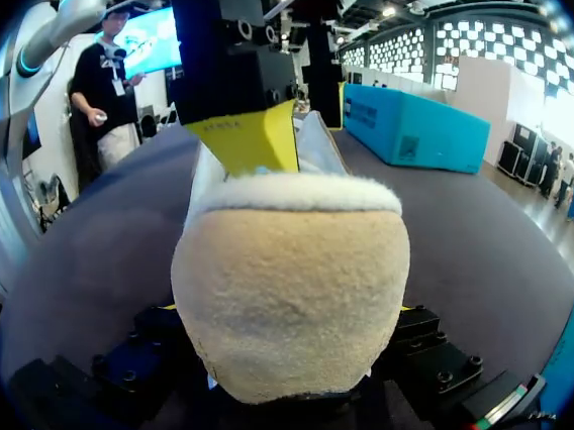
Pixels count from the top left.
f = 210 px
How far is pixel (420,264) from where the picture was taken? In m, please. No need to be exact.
around 0.17 m
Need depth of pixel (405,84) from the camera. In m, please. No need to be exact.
around 4.57 m
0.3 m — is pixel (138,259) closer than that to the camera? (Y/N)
Y
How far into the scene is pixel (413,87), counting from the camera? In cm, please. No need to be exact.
around 448 cm
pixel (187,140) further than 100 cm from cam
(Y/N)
N
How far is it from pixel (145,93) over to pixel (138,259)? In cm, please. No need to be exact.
around 426 cm
